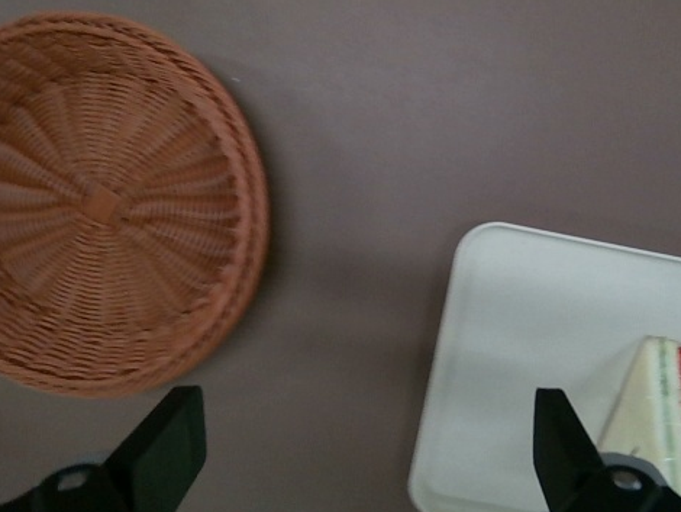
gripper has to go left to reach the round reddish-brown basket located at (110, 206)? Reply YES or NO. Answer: YES.
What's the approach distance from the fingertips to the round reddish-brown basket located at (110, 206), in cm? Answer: Roughly 30.6 centimetres.
